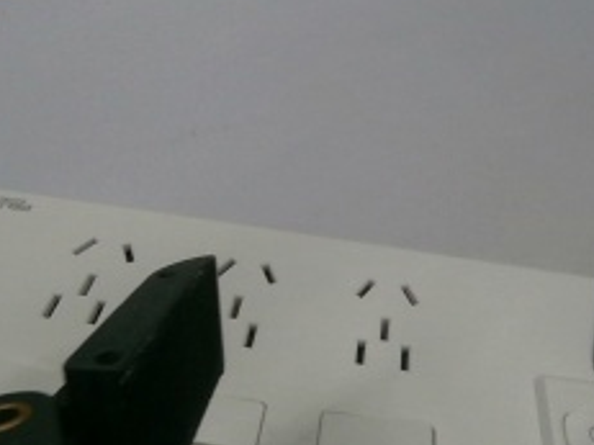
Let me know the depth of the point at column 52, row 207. 19.1cm.
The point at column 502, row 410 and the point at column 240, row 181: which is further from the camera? The point at column 240, row 181.
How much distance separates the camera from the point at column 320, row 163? 25.3cm.
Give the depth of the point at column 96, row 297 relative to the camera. 16.5cm.
